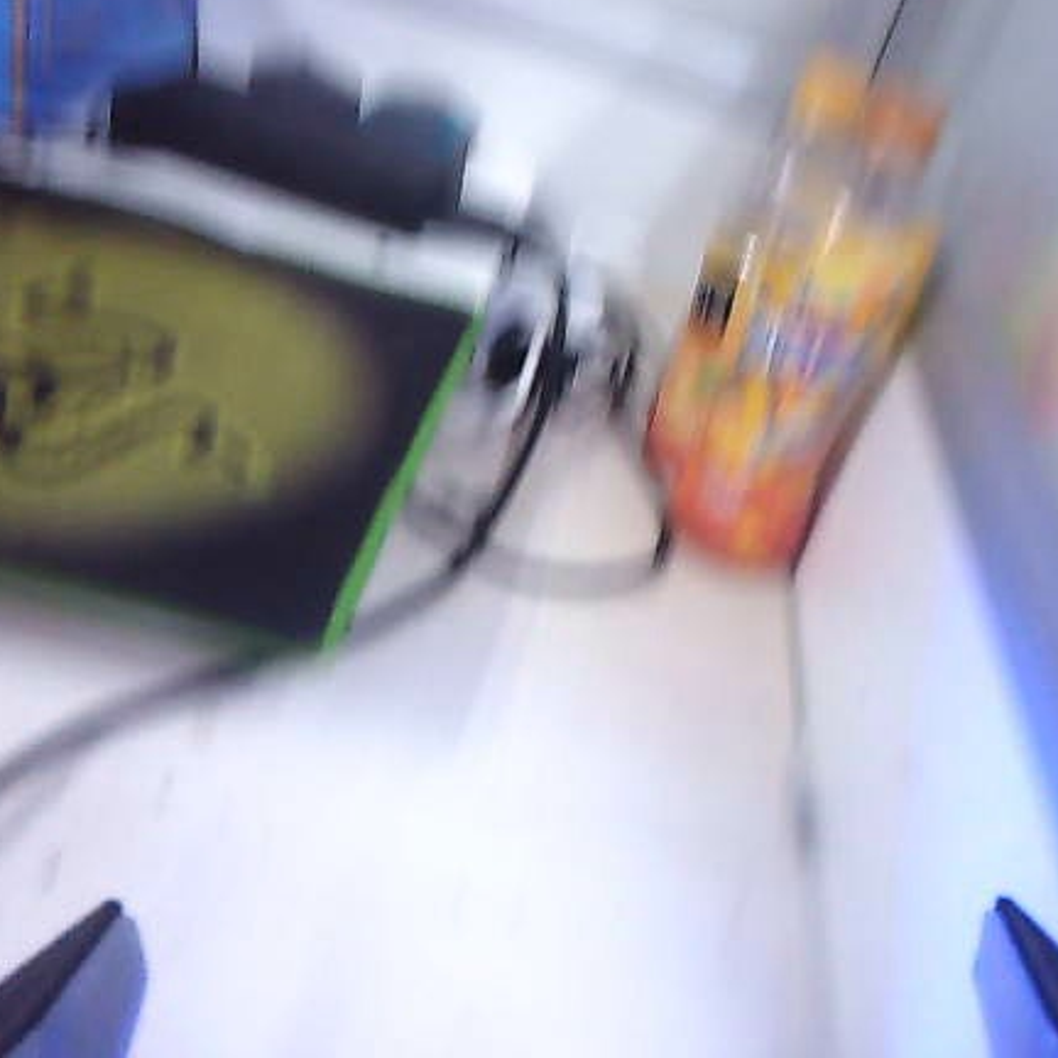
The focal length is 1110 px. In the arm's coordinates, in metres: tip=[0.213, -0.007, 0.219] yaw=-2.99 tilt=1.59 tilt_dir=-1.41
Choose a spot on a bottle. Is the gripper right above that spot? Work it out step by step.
Bottle: pixel (787, 202)
Where the gripper would land: below the image
Offset right in the image ≈ 0.064 m
Offset up in the image ≈ 0.379 m
Image right, in the arm's axes = (cos(yaw), sin(yaw)) = (cos(-2.99), sin(-2.99)) = (-0.989, -0.151)
Image up, in the arm's axes = (-sin(yaw), cos(yaw)) = (0.151, -0.989)
Move = offset right * image right + offset up * image up = 0.064 * (-0.989, -0.151) + 0.379 * (0.151, -0.989) = (-0.006, -0.384) m
New position = tip + move = (0.213, -0.007) + (-0.006, -0.384) = (0.207, -0.391) m
Length of the move = sqrt((-0.006)^2 + (-0.384)^2) = 0.384 m
Lined up (within 0.02 m)? 0.384 >= 0.02, so no
